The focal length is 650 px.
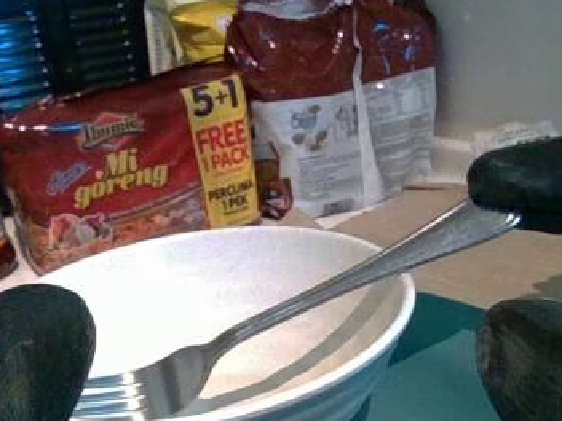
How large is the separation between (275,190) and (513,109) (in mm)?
188

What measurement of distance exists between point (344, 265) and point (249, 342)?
5.4 cm

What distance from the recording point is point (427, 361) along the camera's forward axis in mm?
268

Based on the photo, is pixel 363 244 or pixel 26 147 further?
pixel 26 147

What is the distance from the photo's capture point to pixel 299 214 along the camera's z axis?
1.687 ft

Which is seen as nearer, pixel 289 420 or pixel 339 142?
pixel 289 420

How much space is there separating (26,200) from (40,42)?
0.225 meters

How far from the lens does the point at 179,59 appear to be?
1.956 ft

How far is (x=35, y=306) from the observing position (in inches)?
3.22

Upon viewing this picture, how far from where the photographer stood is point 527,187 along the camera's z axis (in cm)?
22.2

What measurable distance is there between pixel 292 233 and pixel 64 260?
0.212 m

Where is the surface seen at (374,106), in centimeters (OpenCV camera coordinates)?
(7.2, -8.0, 52.1)

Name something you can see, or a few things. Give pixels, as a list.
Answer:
- bowl (241, 356)

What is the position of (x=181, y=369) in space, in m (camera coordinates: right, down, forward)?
(-0.039, 0.062, 0.245)

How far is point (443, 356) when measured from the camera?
26.7 centimetres

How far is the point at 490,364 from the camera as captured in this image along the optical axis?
0.101m

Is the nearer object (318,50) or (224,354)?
(224,354)

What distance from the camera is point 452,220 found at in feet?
0.781
